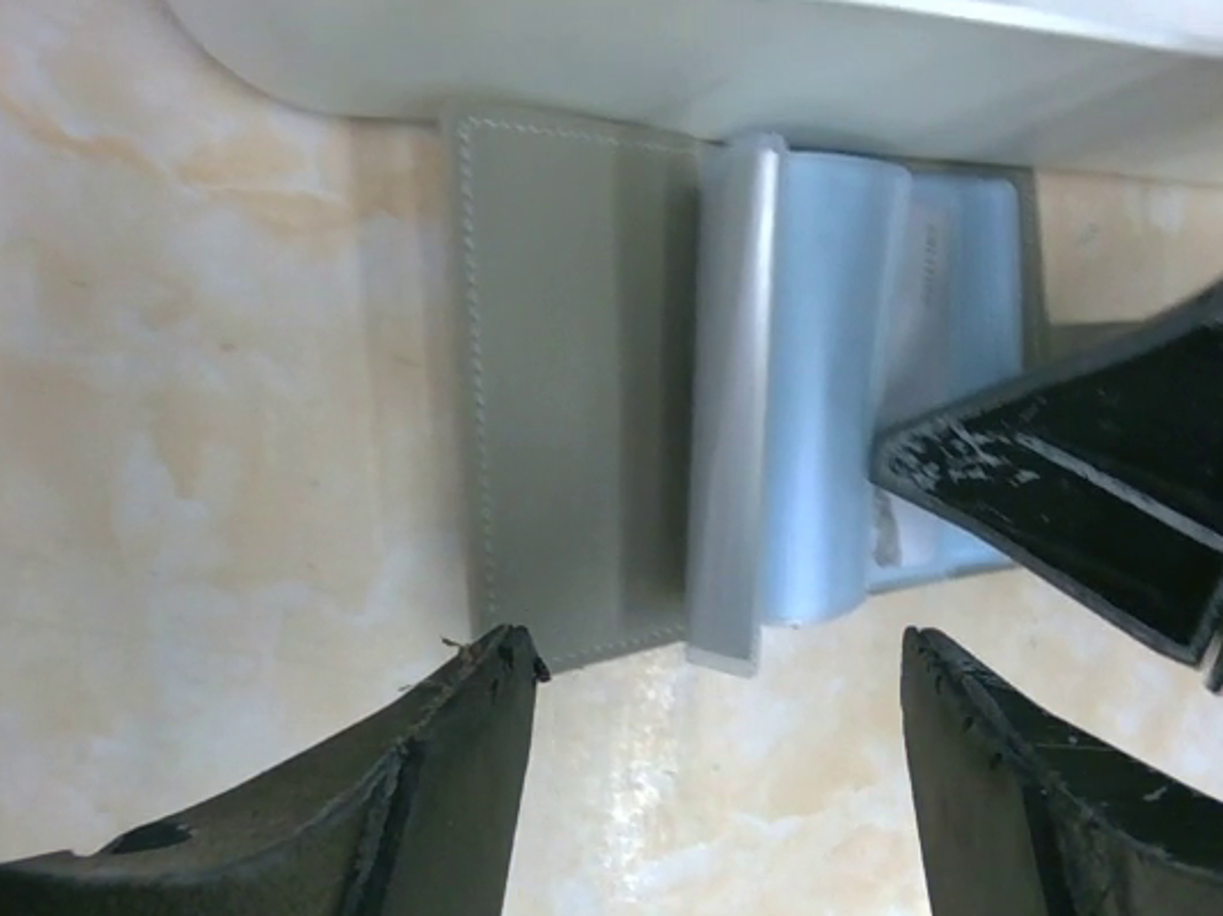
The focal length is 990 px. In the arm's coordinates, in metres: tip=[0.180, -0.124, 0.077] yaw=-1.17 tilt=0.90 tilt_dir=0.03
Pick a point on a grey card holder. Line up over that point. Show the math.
Grey card holder: pixel (573, 209)
Going straight down, the gripper lands at: (597, 600)
Error right in the image ≈ -0.008 m
Error up in the image ≈ 0.075 m
Image right, in the arm's axes = (cos(yaw), sin(yaw)) = (cos(-1.17), sin(-1.17)) = (0.390, -0.921)
Image up, in the arm's axes = (-sin(yaw), cos(yaw)) = (0.921, 0.390)
Move = error right × image right + error up × image up = -0.008 × (0.390, -0.921) + 0.075 × (0.921, 0.390) = (0.066, 0.037) m
Goal = tip + move = (0.180, -0.124) + (0.066, 0.037) = (0.246, -0.087) m
Length of the move = √(0.066² + 0.037²) = 0.076 m
Already lined up (within 0.02 m)? 0.076 ≥ 0.02, so no
